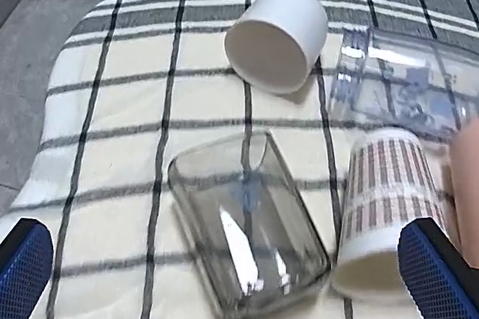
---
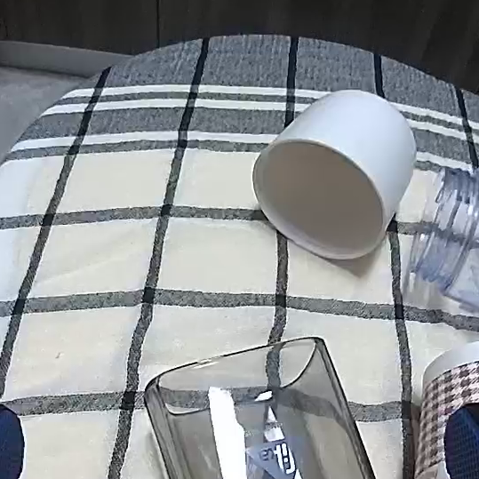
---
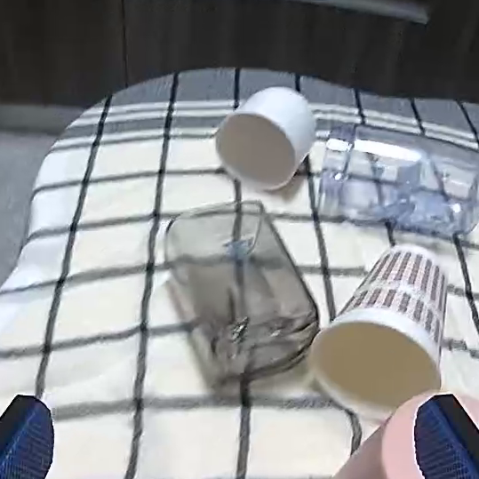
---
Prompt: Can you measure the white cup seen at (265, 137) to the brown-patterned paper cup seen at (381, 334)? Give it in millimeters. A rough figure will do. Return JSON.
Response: {"estimate_mm": 189}

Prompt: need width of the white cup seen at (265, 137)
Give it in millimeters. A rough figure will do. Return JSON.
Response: {"estimate_mm": 63}

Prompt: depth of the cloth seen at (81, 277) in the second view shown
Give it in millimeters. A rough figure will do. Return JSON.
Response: {"estimate_mm": 253}

